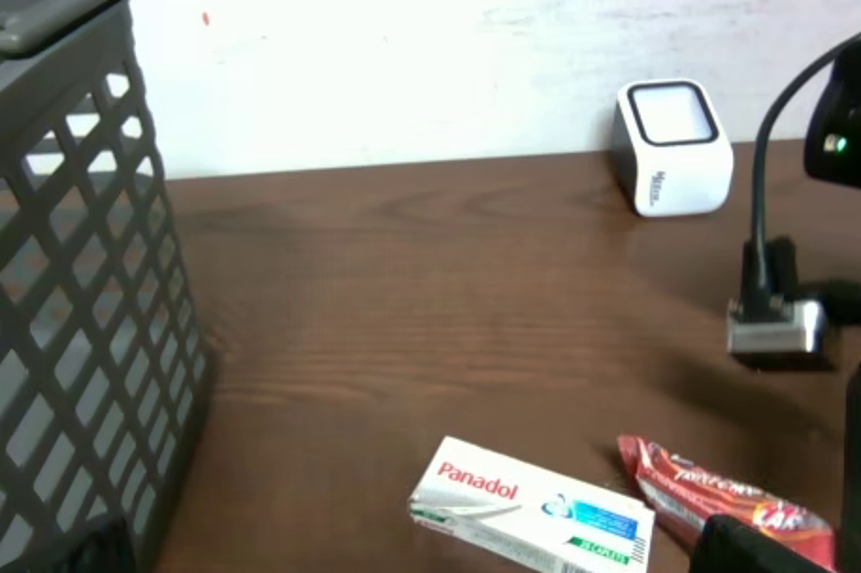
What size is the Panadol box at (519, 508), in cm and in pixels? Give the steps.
Real span ≈ 12.6 cm
Edges: (427, 471), (648, 560)
Apparent span = √((648 − 427)² + (560 − 471)²) = 238 px
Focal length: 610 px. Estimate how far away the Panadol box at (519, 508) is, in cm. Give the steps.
Depth = focal length × real span / apparent span = 610 × 12.6 / 238 = 32.3 cm
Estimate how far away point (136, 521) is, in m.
0.312
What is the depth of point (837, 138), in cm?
26.4
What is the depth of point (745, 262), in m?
0.287
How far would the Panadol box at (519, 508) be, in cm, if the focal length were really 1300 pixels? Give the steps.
Depth = focal length × real span / apparent span = 1300 × 12.6 / 238 = 68.8 cm
